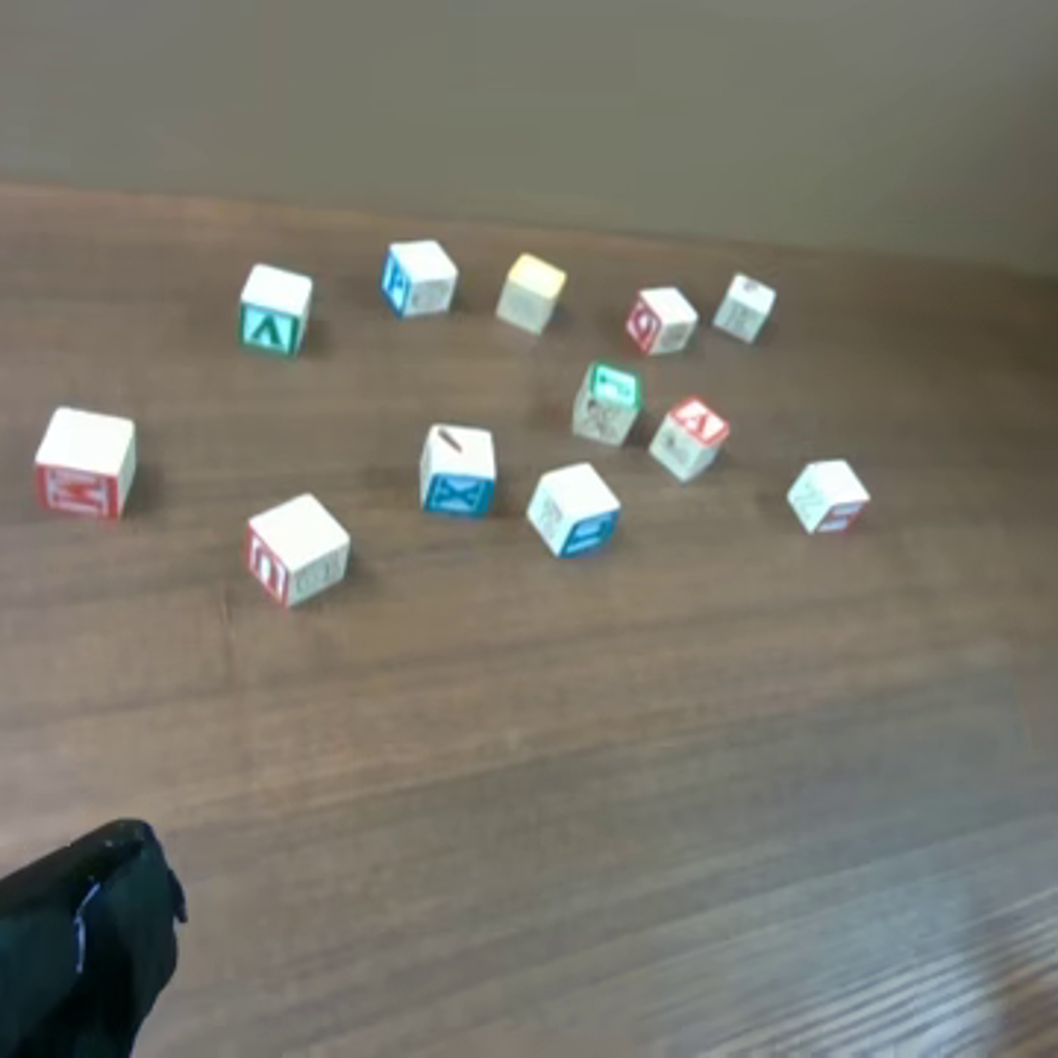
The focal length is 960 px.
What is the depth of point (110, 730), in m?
0.344
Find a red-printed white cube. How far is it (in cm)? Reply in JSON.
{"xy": [665, 318], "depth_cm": 58.9}
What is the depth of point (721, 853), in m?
0.401
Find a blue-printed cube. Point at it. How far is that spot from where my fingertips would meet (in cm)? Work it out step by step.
Where the fingertips would meet: pixel (626, 868), depth ≈ 9.5 cm
Blue-printed cube: pixel (454, 459), depth ≈ 45.0 cm
Ahead = object depth − fingertip depth = 45.0 − 9.5 = 35.5 cm
Right of the fingertips ≈ -8.5 cm
Down from the fingertips ≈ -6.8 cm
Total distance = √(ahead² + right² + down²) = √(35.5² + (-8.5)² + (-6.8)²) = 37.1 cm
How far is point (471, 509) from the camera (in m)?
0.466
